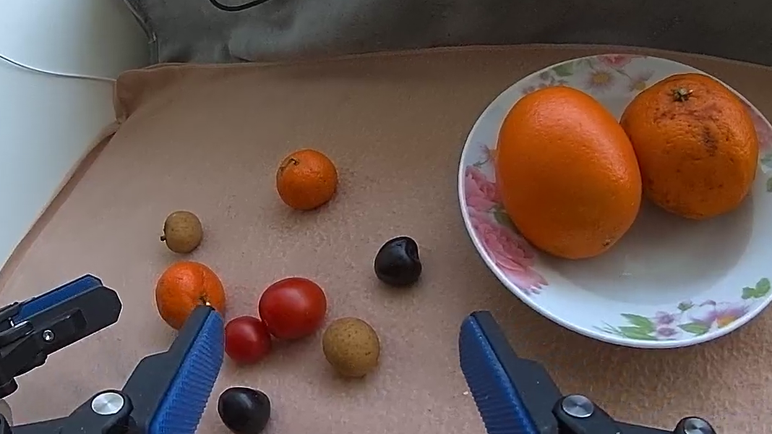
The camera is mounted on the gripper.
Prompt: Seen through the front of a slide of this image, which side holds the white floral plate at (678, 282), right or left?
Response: right

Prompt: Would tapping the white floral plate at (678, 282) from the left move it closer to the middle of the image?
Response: no

